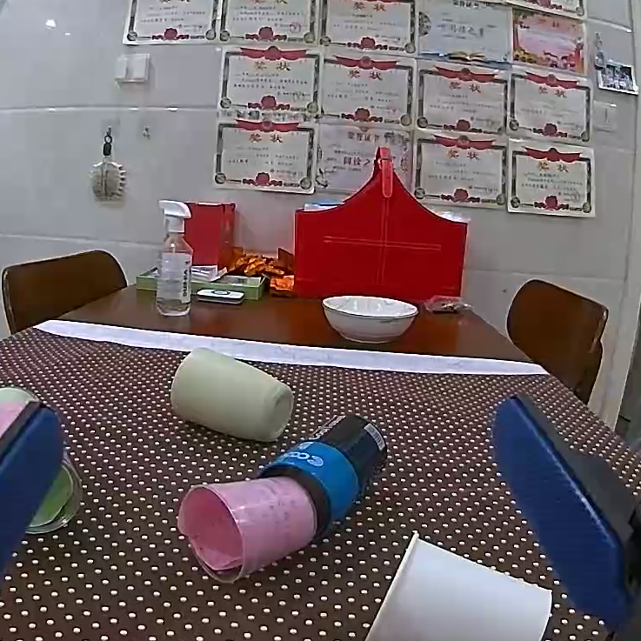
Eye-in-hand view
Q1. check: width of the pale green cup at (232, 397) < 20 cm?
A. Yes
B. No
A1. A

Q2. Estimate the actual length of the pale green cup at (232, 397).
A. 12 cm
B. 20 cm
C. 34 cm
D. 7 cm
A2. A

Q3. Need the closer of the pale green cup at (232, 397) and the pink cup at (254, 524) to the camera.
A. the pale green cup
B. the pink cup
A3. B

Q4. Now find how far the pale green cup at (232, 397) is from the white paper cup at (459, 610).
A. 32 cm
B. 56 cm
A4. A

